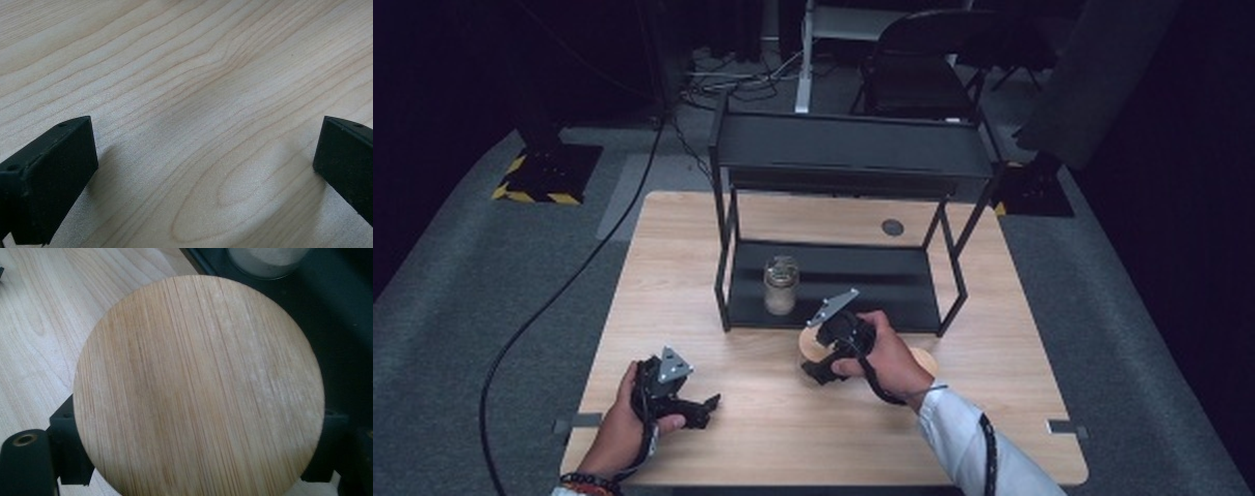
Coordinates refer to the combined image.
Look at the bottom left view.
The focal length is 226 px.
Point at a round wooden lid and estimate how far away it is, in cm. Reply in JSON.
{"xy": [200, 403], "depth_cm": 5.6}
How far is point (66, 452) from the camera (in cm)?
7.5
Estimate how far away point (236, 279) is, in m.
0.167
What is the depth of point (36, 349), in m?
0.168
